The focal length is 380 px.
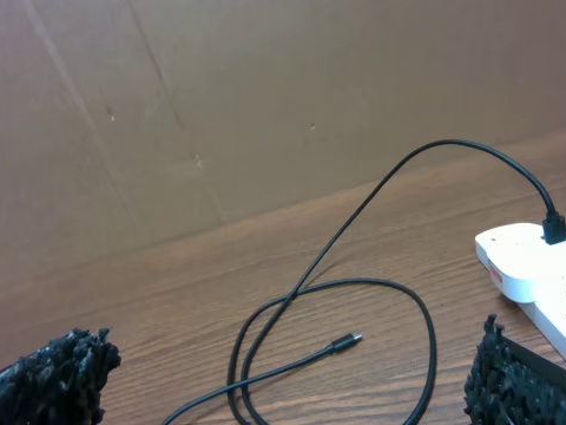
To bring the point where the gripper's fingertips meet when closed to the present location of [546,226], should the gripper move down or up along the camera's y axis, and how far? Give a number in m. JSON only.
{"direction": "up", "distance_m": 0.024}

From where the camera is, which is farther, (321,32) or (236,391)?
(321,32)

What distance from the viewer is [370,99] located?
22.73 inches

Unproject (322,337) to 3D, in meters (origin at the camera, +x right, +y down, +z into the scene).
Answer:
(0.037, 0.116, 0.355)

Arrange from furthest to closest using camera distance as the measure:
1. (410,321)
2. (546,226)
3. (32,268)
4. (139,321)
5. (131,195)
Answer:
(32,268) > (131,195) > (139,321) > (410,321) > (546,226)

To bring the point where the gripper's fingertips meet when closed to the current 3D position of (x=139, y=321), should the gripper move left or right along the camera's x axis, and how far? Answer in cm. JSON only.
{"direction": "left", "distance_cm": 18.0}

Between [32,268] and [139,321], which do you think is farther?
[32,268]

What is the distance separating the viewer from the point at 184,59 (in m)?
0.562

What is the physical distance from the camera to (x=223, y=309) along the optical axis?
44.3cm

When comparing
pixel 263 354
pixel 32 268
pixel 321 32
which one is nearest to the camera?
pixel 263 354

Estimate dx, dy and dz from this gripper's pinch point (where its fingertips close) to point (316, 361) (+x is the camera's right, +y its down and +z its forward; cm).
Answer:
(2.7, 9.5, 23.7)

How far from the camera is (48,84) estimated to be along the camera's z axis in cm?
58.2

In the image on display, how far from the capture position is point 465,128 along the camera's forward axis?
592 millimetres

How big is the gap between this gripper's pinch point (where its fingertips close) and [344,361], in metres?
0.250

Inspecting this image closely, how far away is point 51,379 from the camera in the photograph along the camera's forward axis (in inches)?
2.95

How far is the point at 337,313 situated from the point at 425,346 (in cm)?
9.3

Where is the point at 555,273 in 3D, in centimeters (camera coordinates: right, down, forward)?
(19.6, 4.4, 26.8)

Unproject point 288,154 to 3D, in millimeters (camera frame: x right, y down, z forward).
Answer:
(9, -94, 617)

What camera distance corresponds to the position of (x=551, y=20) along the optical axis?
52.4 cm

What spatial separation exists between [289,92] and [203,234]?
272mm

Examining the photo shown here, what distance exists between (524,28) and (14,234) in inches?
35.13

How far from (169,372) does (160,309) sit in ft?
0.395

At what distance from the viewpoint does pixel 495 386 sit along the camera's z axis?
8.5cm

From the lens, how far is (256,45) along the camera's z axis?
0.551 m

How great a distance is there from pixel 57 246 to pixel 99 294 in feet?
0.621

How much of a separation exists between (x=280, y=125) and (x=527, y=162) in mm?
358
